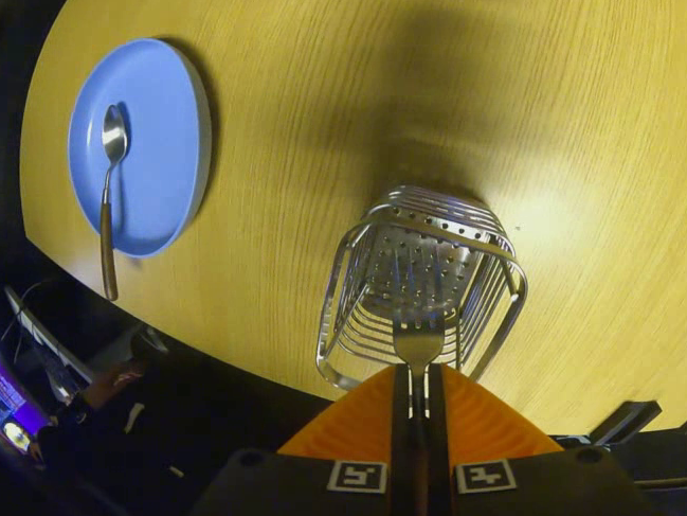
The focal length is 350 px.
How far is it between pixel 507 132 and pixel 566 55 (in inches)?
2.80

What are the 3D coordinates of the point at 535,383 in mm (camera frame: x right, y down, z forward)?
(160, 131, 252)

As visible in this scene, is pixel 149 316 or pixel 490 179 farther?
pixel 149 316

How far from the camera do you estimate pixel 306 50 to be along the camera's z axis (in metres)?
0.193

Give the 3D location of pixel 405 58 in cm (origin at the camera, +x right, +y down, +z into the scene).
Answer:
(3.1, -13.9, 17.7)

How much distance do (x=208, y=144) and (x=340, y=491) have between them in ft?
0.819

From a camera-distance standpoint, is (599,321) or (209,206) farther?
(209,206)

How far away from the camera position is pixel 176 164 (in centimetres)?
25.1

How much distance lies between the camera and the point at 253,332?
0.316m

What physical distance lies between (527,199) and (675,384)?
0.277 m

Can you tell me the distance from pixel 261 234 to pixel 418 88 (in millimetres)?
165

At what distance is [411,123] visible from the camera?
0.195 meters

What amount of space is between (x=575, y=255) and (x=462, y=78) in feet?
0.499

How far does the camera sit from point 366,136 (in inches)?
8.17

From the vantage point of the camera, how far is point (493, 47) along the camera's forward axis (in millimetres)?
155

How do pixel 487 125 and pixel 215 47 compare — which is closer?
pixel 487 125

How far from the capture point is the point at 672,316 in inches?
6.99

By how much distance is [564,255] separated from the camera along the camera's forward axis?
196 millimetres

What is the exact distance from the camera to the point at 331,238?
24.7cm

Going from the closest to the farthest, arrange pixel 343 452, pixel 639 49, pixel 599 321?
pixel 343 452, pixel 639 49, pixel 599 321

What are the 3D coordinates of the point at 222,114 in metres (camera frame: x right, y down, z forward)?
(-0.097, -0.119, 0.232)

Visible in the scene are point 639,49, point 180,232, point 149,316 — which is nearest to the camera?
point 639,49

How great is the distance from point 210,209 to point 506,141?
22.9 centimetres
